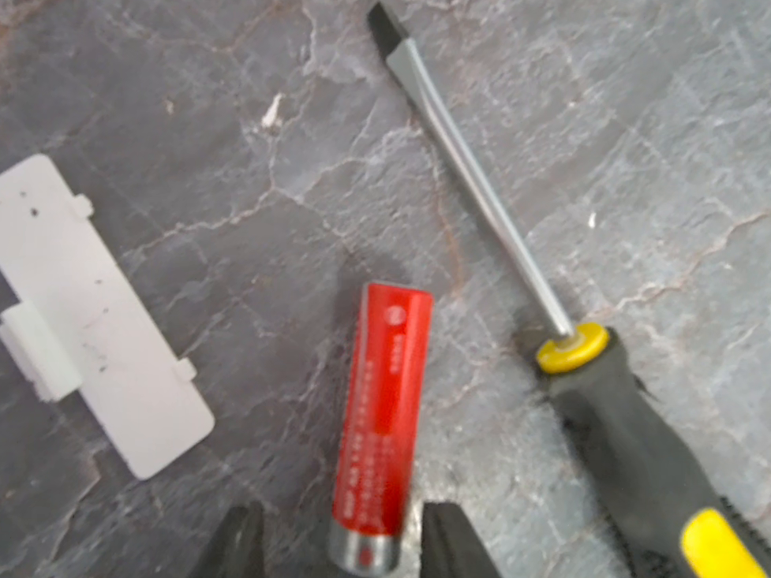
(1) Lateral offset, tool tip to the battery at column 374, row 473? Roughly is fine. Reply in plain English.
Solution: Probably 8mm to the right.
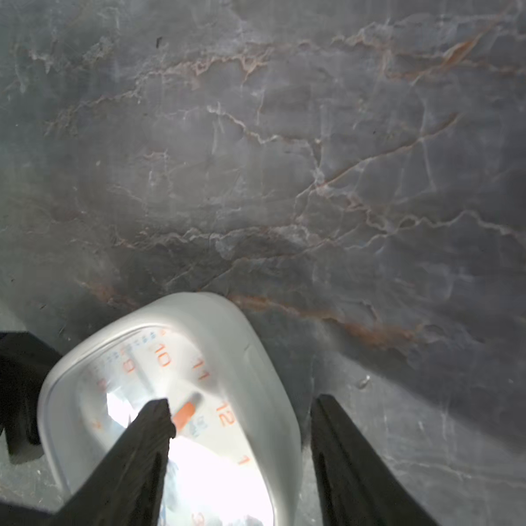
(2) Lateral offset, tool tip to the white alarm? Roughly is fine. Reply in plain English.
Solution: Probably 22mm to the left.
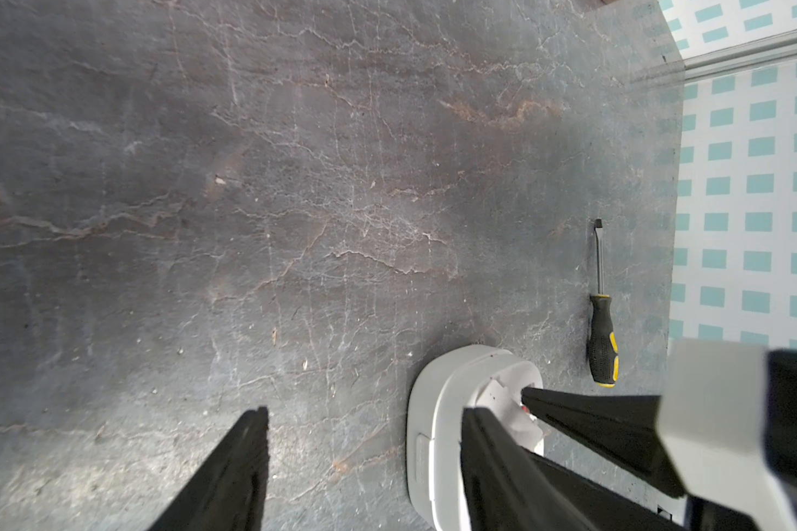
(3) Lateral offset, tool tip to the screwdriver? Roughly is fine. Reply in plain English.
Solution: Probably 241mm to the right.
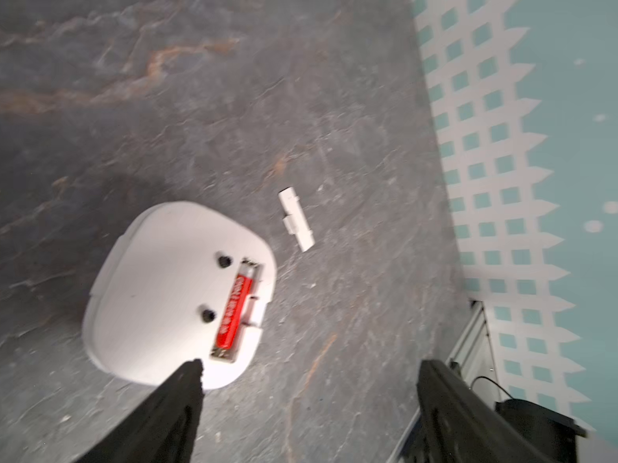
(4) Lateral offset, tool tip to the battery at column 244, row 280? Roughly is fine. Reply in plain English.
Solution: Probably 39mm to the left.
